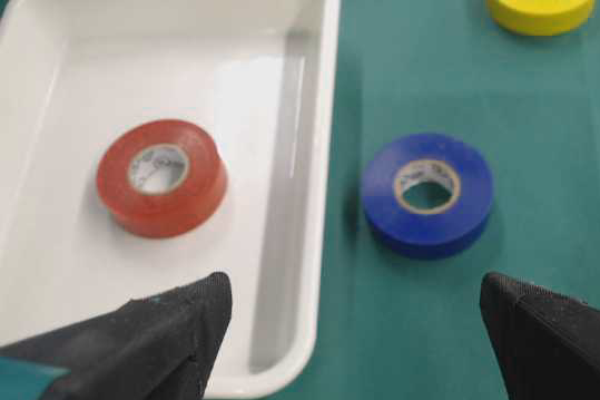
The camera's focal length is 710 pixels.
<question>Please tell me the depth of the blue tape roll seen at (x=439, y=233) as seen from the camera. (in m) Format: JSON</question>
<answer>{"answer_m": 0.387}</answer>
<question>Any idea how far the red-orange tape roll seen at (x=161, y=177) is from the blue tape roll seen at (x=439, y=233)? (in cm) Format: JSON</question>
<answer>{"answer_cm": 17.5}</answer>
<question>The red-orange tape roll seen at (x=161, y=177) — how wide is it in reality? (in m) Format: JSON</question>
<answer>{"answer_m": 0.070}</answer>
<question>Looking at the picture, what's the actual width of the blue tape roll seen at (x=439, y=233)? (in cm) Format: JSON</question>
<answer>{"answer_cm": 7.3}</answer>
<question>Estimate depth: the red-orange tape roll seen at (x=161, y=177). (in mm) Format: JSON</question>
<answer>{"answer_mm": 435}</answer>
